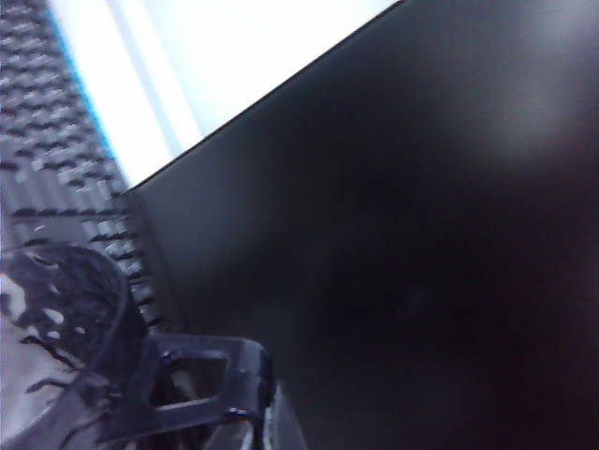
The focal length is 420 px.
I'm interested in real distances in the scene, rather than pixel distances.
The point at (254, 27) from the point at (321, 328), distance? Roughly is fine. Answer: About 12 inches.
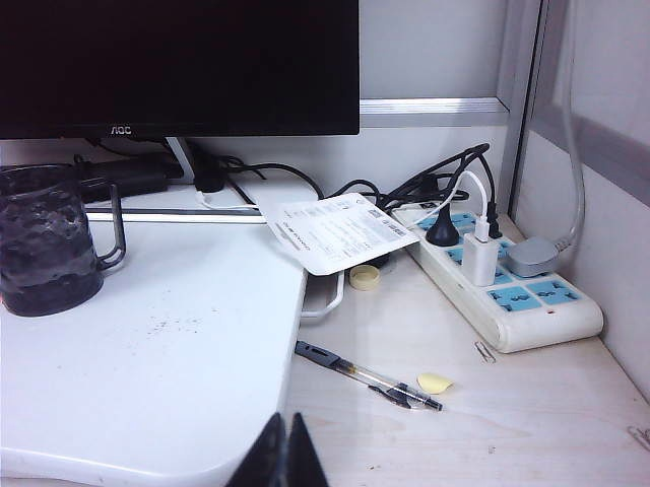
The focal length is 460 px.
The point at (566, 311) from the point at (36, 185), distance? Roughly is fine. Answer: About 17 inches.
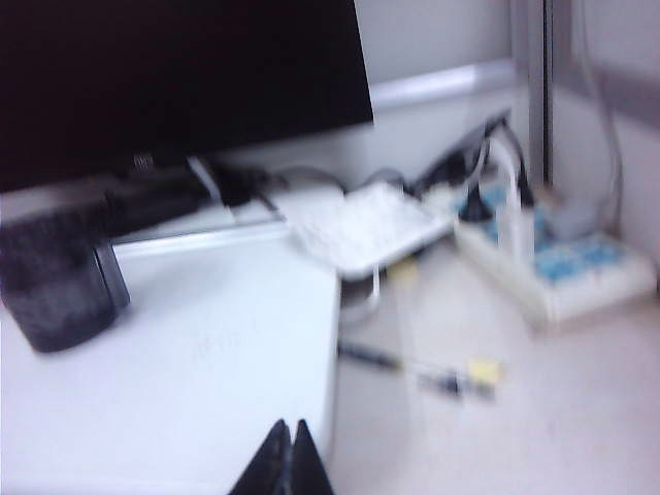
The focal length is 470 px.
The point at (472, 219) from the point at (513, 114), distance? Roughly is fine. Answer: About 8 inches.
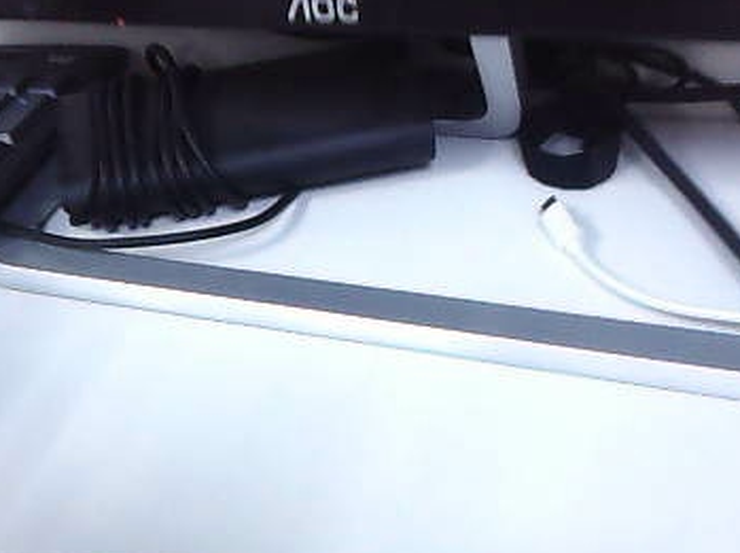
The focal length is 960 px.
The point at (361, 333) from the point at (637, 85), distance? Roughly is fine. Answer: About 6 inches.
